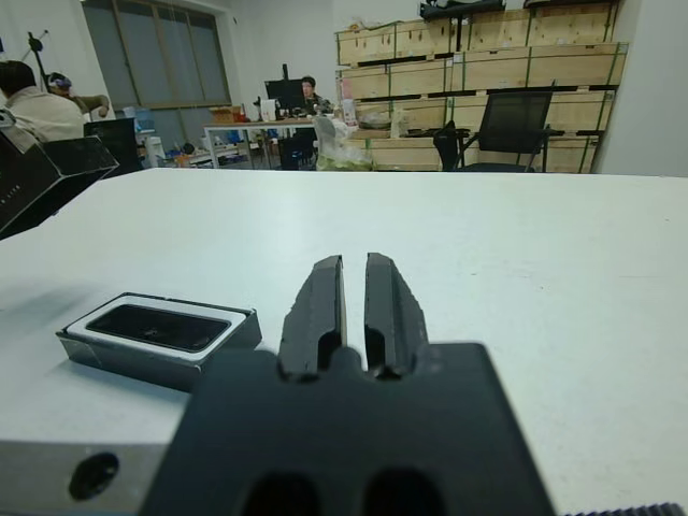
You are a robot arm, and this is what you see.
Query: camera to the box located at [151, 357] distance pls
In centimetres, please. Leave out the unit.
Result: 16.6
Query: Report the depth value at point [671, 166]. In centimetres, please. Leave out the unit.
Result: 184.0
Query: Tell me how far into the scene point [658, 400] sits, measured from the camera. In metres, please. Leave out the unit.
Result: 0.148
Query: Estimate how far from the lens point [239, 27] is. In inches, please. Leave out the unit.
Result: 159.7
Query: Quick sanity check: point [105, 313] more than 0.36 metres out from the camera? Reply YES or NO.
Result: NO
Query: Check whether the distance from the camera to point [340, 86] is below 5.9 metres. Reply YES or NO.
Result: YES
